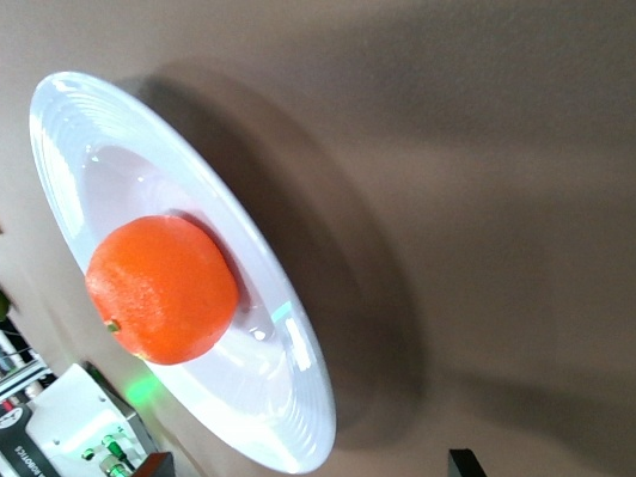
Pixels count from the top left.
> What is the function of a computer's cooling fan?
It moves air across the components to carry away heat and prevent overheating.
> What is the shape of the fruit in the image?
Approximately spherical.
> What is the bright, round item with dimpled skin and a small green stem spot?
An orange citrus fruit.
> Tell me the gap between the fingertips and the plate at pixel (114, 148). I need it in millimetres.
157
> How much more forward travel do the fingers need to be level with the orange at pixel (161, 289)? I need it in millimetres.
47
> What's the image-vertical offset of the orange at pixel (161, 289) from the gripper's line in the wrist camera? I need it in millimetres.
54 up
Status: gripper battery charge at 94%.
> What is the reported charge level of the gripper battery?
94%.
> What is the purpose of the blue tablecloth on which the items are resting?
The surface beneath the items is brownish rather than blue.
